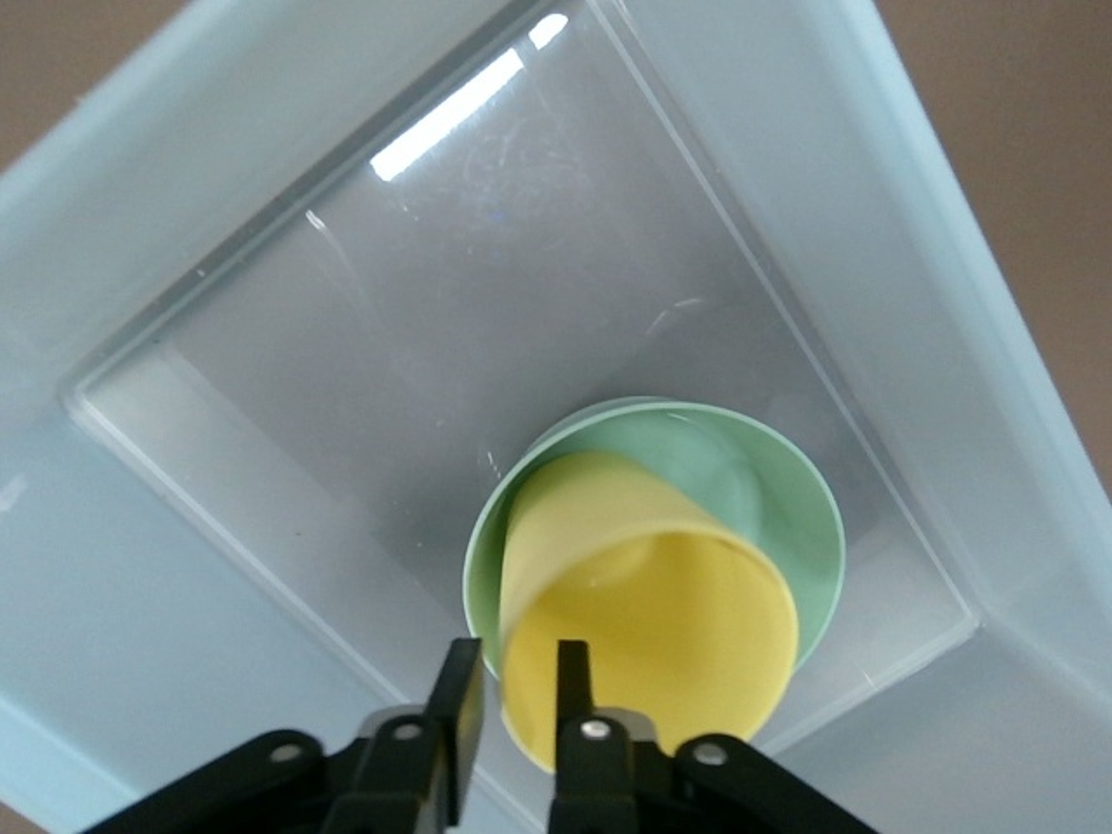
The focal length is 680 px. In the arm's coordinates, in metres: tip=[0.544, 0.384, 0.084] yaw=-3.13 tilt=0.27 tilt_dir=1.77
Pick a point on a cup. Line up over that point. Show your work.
Cup: at (652, 636)
Spot straight below the gripper: (519, 669)
Error right in the picture ≈ 0.042 m
Error up in the picture ≈ -0.023 m, after correcting for the viewing angle (in raw pixels, the point is above the landing spot)
Picture right, in the arm's axes = (cos(yaw), sin(yaw)) = (cos(-3.13), sin(-3.13)) = (-1.000, -0.012)
Picture up, in the arm's axes = (-sin(yaw), cos(yaw)) = (0.012, -1.000)
Move = error right · picture right + error up · picture up = 0.042 · (-1.000, -0.012) + (-0.023) · (0.012, -1.000) = (-0.042, 0.022) m
Target = tip + move = (0.544, 0.384) + (-0.042, 0.022) = (0.502, 0.406) m
Length of the move = √((-0.042)² + 0.022²) = 0.047 m
Lined up before the move (within 0.02 m)? 0.047 ≥ 0.02, so no
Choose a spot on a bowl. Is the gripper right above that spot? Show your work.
Bowl: at (767, 496)
Spot straight below the gripper: (519, 669)
Error right in the picture ≈ 0.088 m
Error up in the picture ≈ 0.006 m
Picture right, in the arm's axes = (cos(yaw), sin(yaw)) = (cos(-3.13), sin(-3.13)) = (-1.000, -0.012)
Picture up, in the arm's axes = (-sin(yaw), cos(yaw)) = (0.012, -1.000)
Move = error right · picture right + error up · picture up = 0.088 · (-1.000, -0.012) + 0.006 · (0.012, -1.000) = (-0.088, -0.007) m
Target = tip + move = (0.544, 0.384) + (-0.088, -0.007) = (0.456, 0.377) m
Length of the move = √((-0.088)² + (-0.007)²) = 0.088 m
Lined up (within 0.02 m)? 0.088 ≥ 0.02, so no
